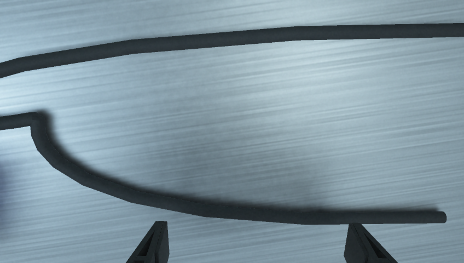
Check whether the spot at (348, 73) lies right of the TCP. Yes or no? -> yes
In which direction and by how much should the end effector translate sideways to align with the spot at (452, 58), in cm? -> right: 7.1 cm
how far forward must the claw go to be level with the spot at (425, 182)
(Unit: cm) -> around 2.1 cm
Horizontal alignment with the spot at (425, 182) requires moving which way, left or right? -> right
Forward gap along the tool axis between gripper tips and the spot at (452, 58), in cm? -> around 2.6 cm
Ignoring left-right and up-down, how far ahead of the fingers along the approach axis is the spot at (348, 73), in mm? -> around 24 mm
